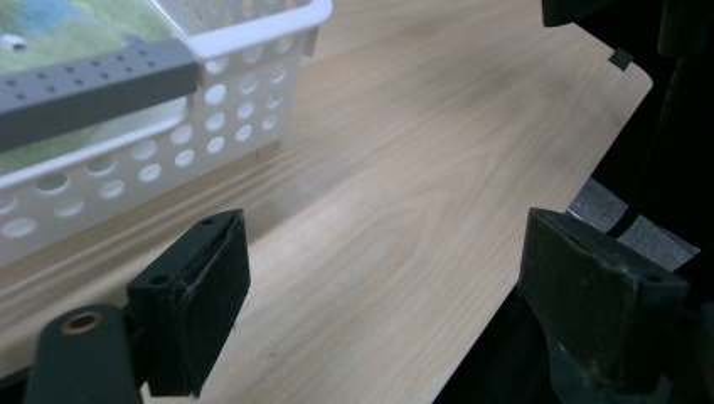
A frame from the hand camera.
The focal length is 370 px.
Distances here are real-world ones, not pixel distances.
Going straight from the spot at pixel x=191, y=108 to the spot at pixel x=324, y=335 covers 10.3 centimeters.
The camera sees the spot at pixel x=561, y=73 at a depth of 35.2 centimeters.
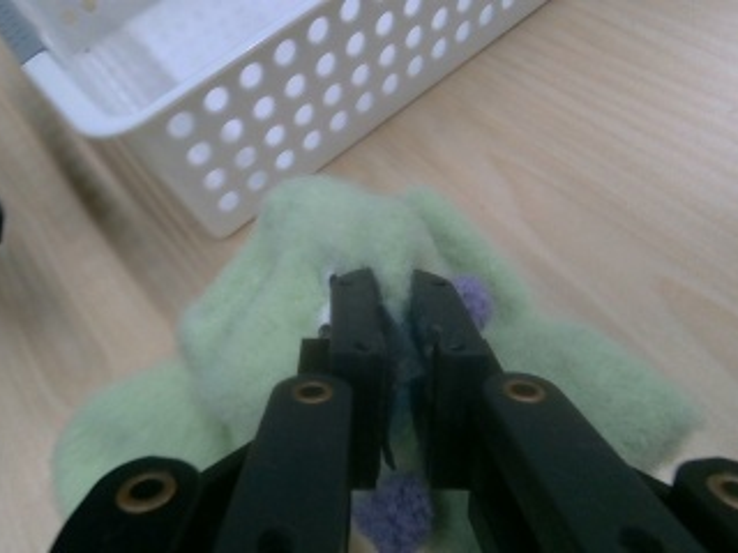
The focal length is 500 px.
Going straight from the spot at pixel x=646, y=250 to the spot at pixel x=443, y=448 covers 15.2 centimeters.
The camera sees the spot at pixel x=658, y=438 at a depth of 11.1 centimeters.
